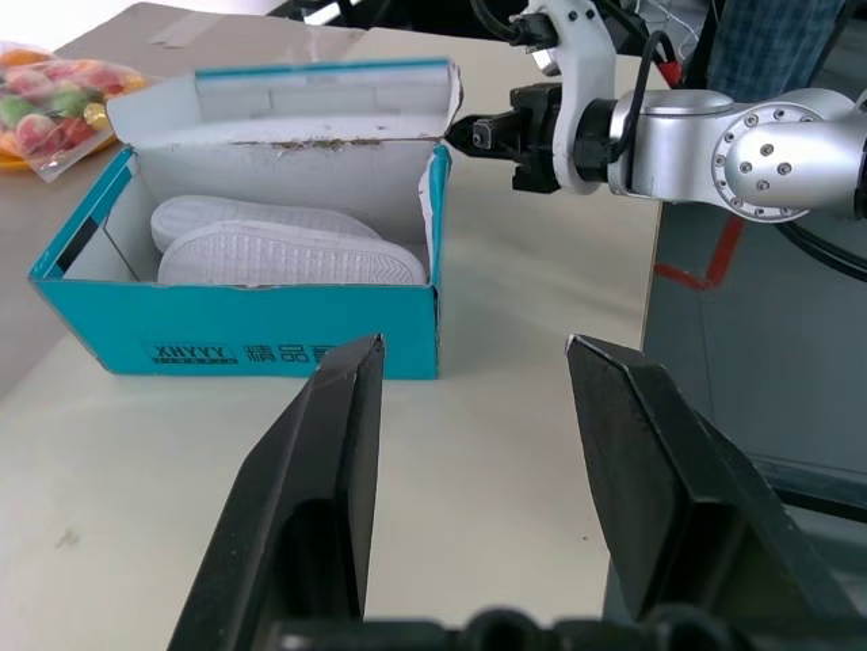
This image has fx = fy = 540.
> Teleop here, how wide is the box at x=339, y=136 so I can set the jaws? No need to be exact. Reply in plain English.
To fit around the box at x=339, y=136, the fingers should spread 21 centimetres.
